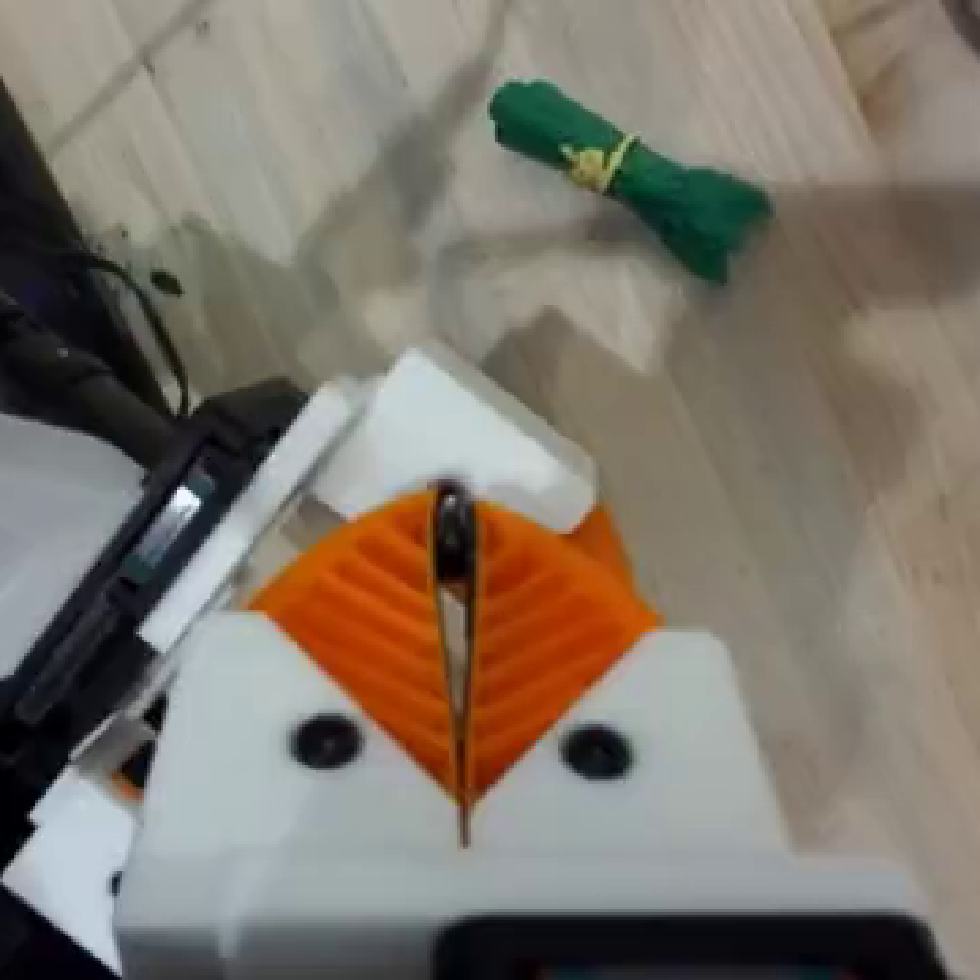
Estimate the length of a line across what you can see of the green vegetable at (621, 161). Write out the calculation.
True size: about 9.7 cm
Edges: (505, 85), (744, 242)
Size in the image = sqrt((744 - 505)^2 + (242 - 85)^2) = 286 px
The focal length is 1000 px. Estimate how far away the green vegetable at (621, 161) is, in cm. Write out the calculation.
Distance from the camera = focal length * true size / size in the image = 1000 * 9.7 / 286 = 33.9 cm
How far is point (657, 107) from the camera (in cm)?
35.1
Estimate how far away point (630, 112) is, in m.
0.353
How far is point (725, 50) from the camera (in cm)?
34.1
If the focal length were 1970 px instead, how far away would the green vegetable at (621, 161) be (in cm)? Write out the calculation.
Distance from the camera = focal length * true size / size in the image = 1970 * 9.7 / 286 = 66.8 cm
